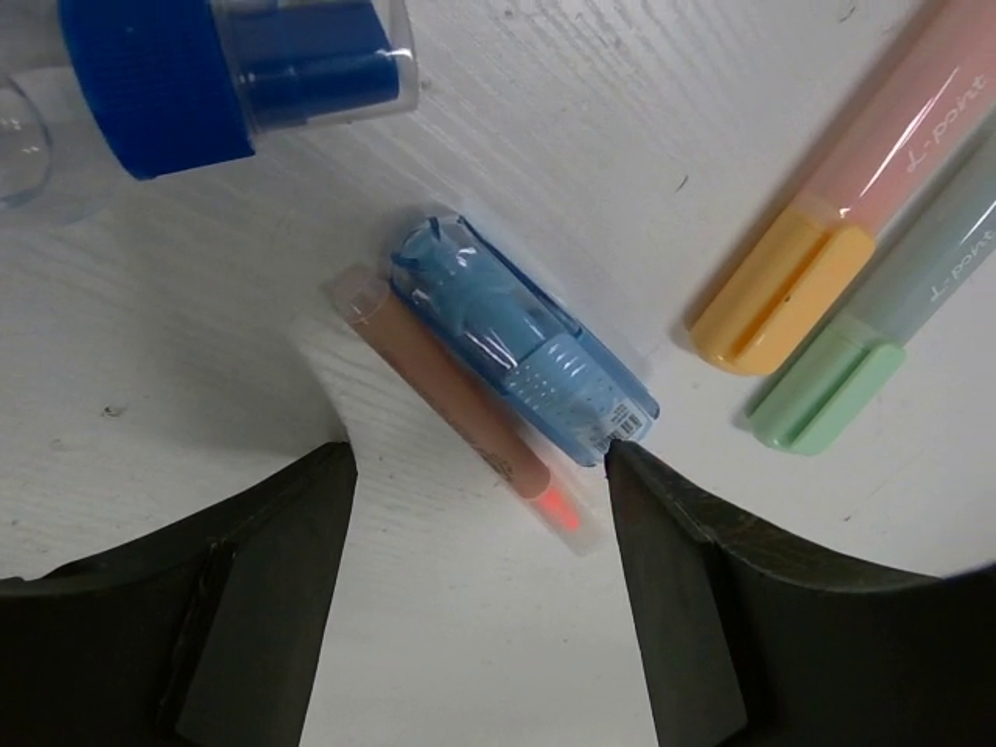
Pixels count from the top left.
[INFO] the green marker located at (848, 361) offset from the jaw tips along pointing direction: 1.1 in
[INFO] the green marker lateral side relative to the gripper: right
